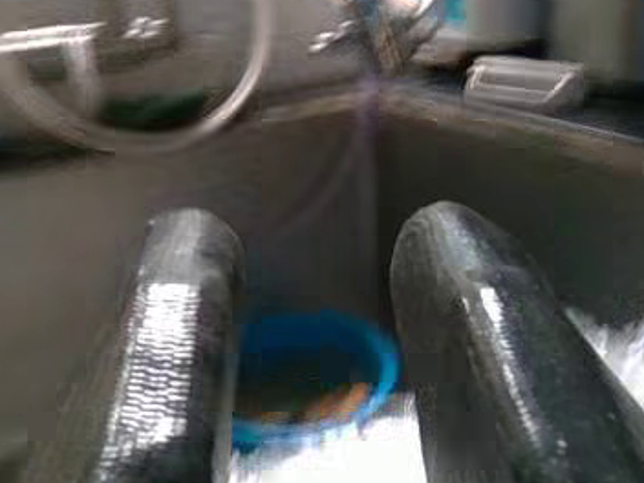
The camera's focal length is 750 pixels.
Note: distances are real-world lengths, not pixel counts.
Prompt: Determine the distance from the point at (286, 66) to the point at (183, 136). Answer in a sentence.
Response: The real-world distance between the point at (286, 66) and the point at (183, 136) is approximately 13.1 centimetres.

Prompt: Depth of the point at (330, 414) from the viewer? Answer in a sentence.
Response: The image puts the point at (330, 414) at a depth of 54.0 centimetres.

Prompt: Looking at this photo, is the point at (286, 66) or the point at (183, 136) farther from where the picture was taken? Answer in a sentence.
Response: Between the point at (286, 66) and the point at (183, 136), the more distant from the lens is the point at (286, 66).

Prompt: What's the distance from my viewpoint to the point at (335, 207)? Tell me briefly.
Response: The depth of the point at (335, 207) is 62.8 centimetres.

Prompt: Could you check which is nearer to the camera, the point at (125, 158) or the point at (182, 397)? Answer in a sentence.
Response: Of the point at (125, 158) and the point at (182, 397), nearest the camera position is the point at (182, 397).

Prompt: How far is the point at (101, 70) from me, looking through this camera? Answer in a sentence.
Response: The camera sees the point at (101, 70) at a depth of 51.8 centimetres.

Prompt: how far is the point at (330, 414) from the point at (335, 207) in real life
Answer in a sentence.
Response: The vector from the point at (335, 207) to the point at (330, 414) has a length of 17.7 centimetres.

